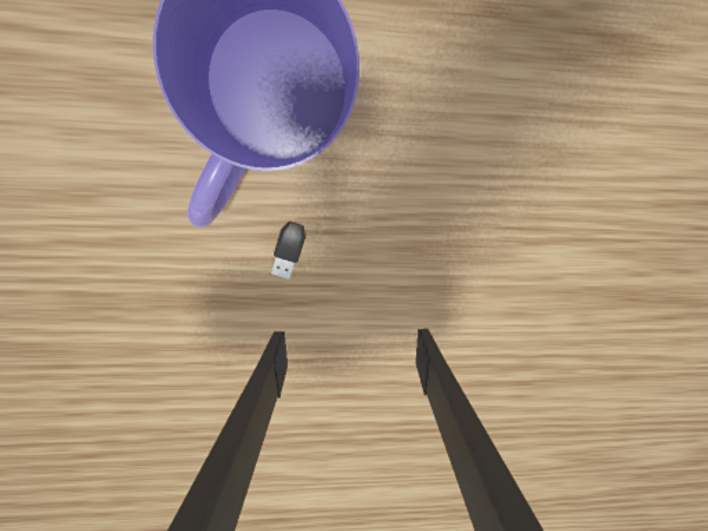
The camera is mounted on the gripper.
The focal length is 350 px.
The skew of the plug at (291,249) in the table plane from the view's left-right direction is 71 degrees.
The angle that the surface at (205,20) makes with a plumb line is 0 degrees.
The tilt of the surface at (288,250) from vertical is 89 degrees.
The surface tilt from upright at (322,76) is 90 degrees.
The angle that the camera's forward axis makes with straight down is 20 degrees.
